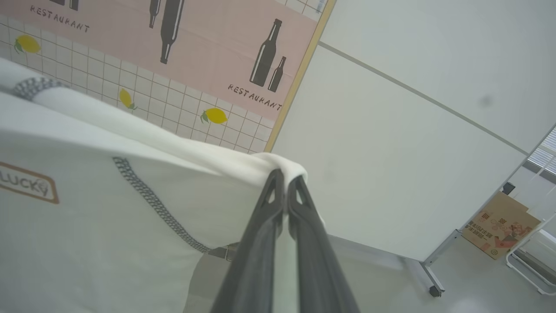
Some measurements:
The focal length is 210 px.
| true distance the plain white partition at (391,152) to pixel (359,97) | 28.6cm |
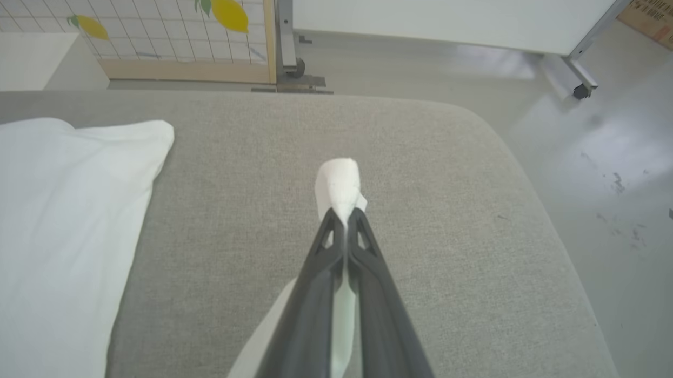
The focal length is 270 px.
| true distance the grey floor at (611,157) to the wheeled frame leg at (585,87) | 28.3cm |
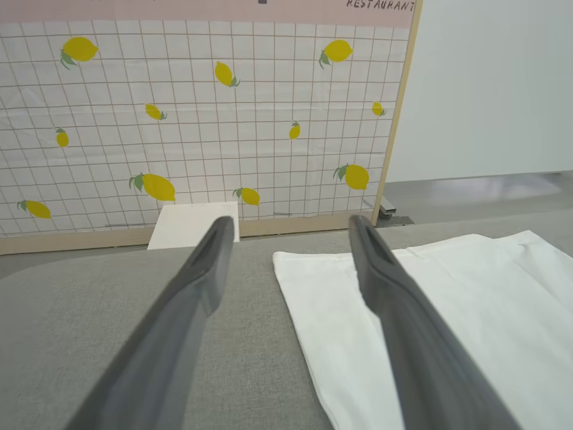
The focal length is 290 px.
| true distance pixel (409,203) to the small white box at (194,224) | 83.3cm |
